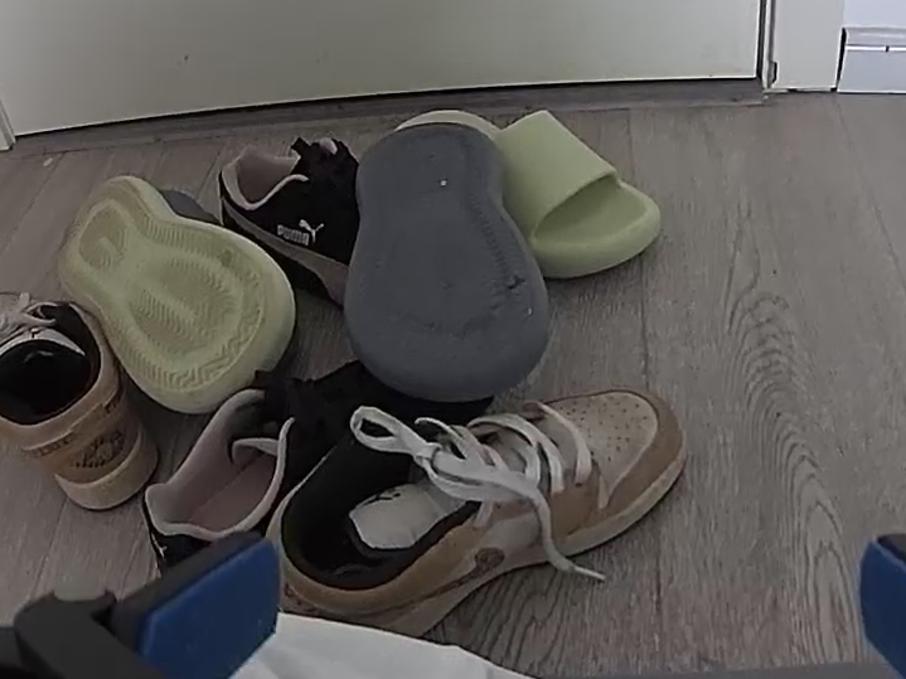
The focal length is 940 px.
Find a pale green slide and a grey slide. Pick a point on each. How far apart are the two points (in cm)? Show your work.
Pale green slide: at (175, 294), depth ≈ 53.6 cm
Grey slide: at (446, 281), depth ≈ 52.7 cm
Difference across the image ≈ 17.1 cm
Depth difference = 53.6 − 52.7 = 0.9 cm
Total distance = √(difference across the image² + depth difference²) = √(17.1² + 0.9²) = 17.1 cm
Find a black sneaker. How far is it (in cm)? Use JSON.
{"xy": [238, 476], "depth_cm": 50.4}
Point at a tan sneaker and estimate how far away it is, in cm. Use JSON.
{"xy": [509, 508], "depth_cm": 44.5}
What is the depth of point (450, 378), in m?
0.485
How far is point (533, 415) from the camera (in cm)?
51.9
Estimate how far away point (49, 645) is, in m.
0.077
